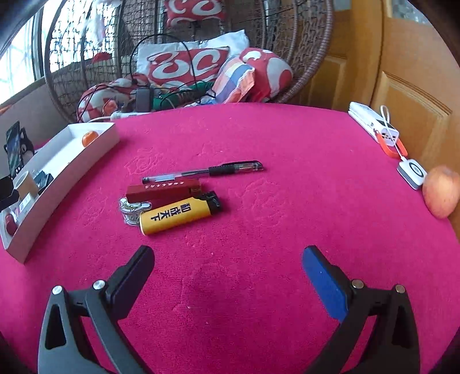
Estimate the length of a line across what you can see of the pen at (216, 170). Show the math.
Real size: about 14.7 cm
Edge pixels: (141, 180), (262, 164)
Apparent size = sqrt((262 - 141)^2 + (180 - 164)^2) = 122 px
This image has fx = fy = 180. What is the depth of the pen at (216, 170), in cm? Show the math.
Distance = focal length * real size / apparent size = 180 * 14.7 / 122 = 21.7 cm
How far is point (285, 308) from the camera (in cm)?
10.6
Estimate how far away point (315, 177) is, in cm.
19.9
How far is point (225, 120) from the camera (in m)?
0.307
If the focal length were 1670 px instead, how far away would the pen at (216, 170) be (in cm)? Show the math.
Distance = focal length * real size / apparent size = 1670 * 14.7 / 122 = 201.2 cm
